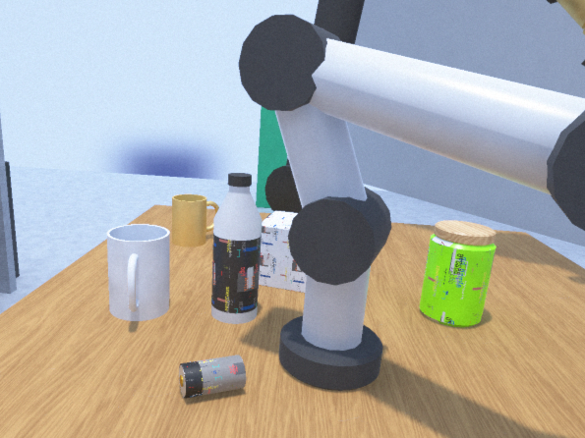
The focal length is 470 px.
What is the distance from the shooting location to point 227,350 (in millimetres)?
543

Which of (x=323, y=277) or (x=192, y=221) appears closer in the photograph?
(x=323, y=277)

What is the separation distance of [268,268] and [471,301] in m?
0.28

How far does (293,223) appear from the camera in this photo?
18.36 inches

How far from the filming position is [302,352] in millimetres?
490

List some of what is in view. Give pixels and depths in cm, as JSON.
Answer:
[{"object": "bottle", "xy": [236, 253], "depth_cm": 58.2}, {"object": "battery", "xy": [211, 376], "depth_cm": 44.5}, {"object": "mug", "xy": [146, 268], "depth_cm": 57.4}]

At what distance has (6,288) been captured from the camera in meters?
2.04

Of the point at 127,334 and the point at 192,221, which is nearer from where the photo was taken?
the point at 127,334

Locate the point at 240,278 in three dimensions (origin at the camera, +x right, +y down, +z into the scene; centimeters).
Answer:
(-6.7, 7.6, 59.2)

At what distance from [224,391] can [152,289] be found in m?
0.19

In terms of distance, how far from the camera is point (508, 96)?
1.124 ft

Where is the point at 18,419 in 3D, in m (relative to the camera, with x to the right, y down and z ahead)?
(-0.245, 0.180, 0.392)

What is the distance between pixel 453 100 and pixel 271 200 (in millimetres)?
654

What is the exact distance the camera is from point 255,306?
24.46 inches

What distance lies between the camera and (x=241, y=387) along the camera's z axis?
1.521 ft

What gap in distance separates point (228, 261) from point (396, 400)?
0.808 ft

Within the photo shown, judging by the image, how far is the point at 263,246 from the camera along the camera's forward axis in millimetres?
723
